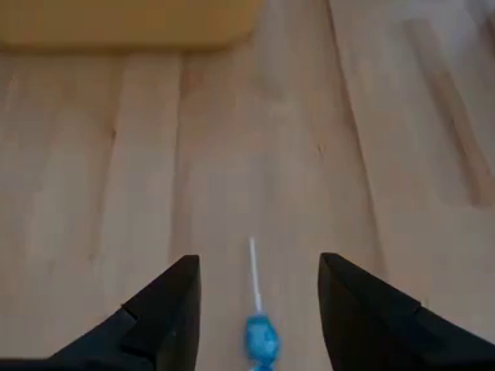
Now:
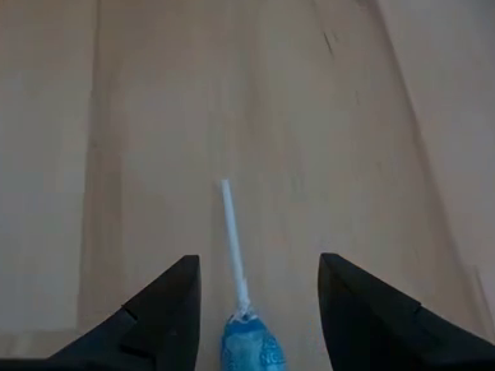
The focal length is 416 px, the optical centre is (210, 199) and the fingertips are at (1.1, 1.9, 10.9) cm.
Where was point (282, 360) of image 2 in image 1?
[277, 339]
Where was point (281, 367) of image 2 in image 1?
[275, 342]
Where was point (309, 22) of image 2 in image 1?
[308, 137]
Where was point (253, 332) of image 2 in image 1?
[262, 322]
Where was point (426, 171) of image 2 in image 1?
[376, 238]
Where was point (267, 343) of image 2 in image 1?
[269, 328]
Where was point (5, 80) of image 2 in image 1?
[123, 169]
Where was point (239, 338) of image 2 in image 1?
[254, 325]
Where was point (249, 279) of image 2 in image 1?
[262, 294]
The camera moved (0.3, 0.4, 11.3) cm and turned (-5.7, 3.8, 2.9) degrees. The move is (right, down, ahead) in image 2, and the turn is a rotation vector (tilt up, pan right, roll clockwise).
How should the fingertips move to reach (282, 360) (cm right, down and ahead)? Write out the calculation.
In image 1: (277, 339)
Lens distortion: small
With the camera's turn undone = (277, 339) rotated by (5.7, -3.8, -2.9) degrees = (253, 291)
Parallax in y = 291 - 360 = -69 px
Pixels from centre = 291 - 199 = 92 px
Depth = (focal length · move down - pixels from centre · move ahead) / parallax = (416 · 0.4 - 92 · 11.3) / (-69) = (166.4 - 1039.6) / (-69) = -873.2 / (-69) = 12.7 cm
Right of the camera = (x - centre x) · depth / focal length = (282 - 210) · 12.7 / 416 = 2.2 cm
Down from the camera = (y - centre y) · depth / focal length = (360 - 199) · 12.7 / 416 = 4.9 cm
From the fingertips = (right, down, depth) - fingertips = (2.2, 4.9, 12.7) - (1.1, 1.9, 10.9) = (1.1, 3.0, 1.8) cm
Between the fingers? no
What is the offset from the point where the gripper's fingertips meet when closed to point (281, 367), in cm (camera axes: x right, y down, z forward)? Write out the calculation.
In image 1: (275, 342)
Lens distortion: small
With the camera's turn undone = (275, 342) rotated by (5.7, -3.8, -2.9) degrees = (251, 294)
Parallax in y = 294 - 367 = -73 px
Pixels from centre = 294 - 199 = 95 px
Depth = (focal length · move down - pixels from centre · move ahead) / parallax = (416 · 0.4 - 95 · 11.3) / (-73) = (166.4 - 1073.5) / (-73) = -907.1 / (-73) = 12.4 cm
Right of the camera = (x - centre x) · depth / focal length = (281 - 210) · 12.4 / 416 = 2.1 cm
Down from the camera = (y - centre y) · depth / focal length = (367 - 199) · 12.4 / 416 = 5.0 cm
From the fingertips = (right, down, depth) - fingertips = (2.1, 5.0, 12.4) - (1.1, 1.9, 10.9) = (1.0, 3.1, 1.5) cm
Between the fingers? no
